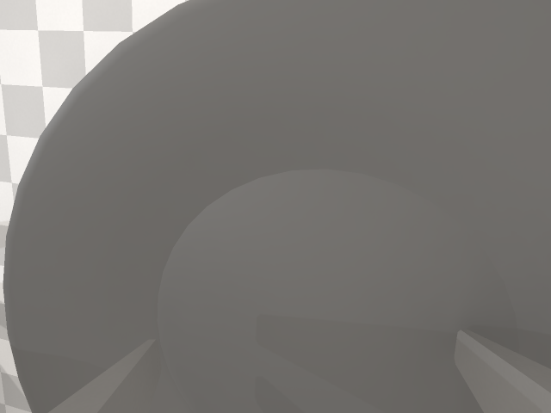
the spot at x=141, y=316 range from camera = 4.5 inches
real distance the spot at x=92, y=184 to the plate at x=292, y=206 = 2.4 inches
measured depth of the plate at x=292, y=206 = 3.8 inches
the spot at x=295, y=375 ↔ the spot at x=325, y=162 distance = 2.9 inches
distance camera to the spot at x=380, y=132 = 3.2 inches
the spot at x=70, y=319 depth from viewpoint = 4.3 inches
estimated depth of the spot at x=325, y=162 = 3.6 inches
